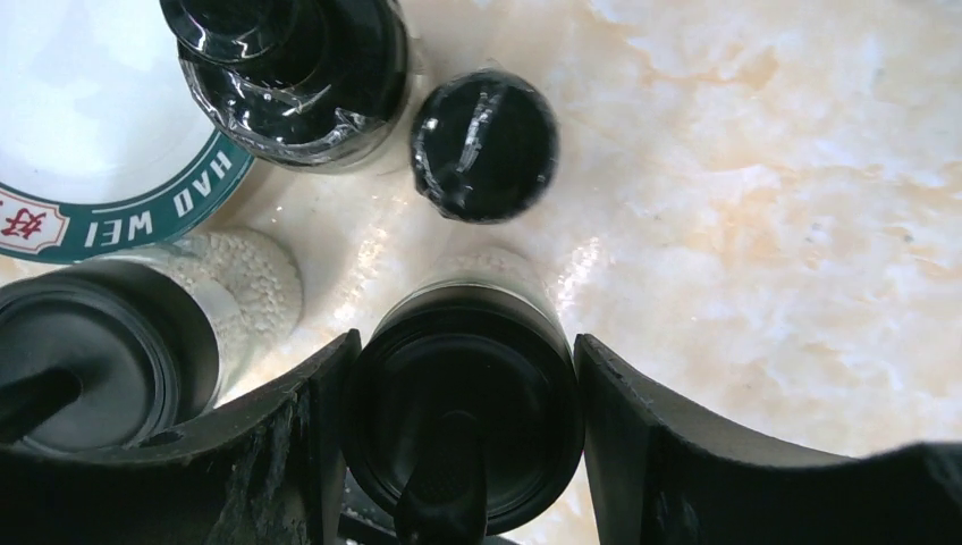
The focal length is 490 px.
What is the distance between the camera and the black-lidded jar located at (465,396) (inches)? 4.5 in
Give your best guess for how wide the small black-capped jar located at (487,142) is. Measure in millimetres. 39 mm
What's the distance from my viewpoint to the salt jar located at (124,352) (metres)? 0.134 m
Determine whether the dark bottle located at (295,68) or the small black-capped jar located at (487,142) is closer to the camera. The dark bottle
